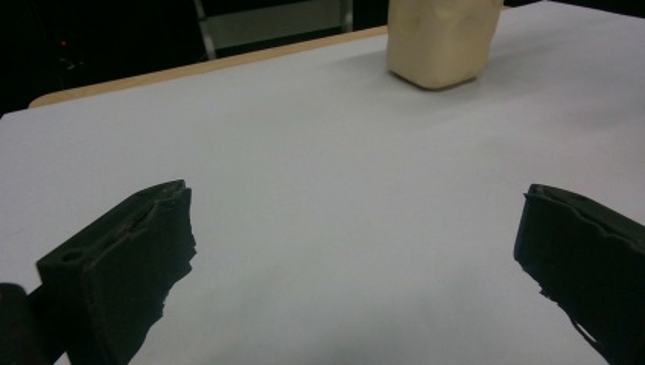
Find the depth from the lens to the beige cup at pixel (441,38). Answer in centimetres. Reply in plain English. Looks like 29.1 cm.
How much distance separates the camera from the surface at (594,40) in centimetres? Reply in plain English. The depth is 41.6 cm.
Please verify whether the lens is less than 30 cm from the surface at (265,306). Yes.
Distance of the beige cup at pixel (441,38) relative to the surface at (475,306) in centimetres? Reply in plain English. Around 23.2 cm, point to point.
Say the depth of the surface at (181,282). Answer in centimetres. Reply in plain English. About 17.4 cm from the camera.
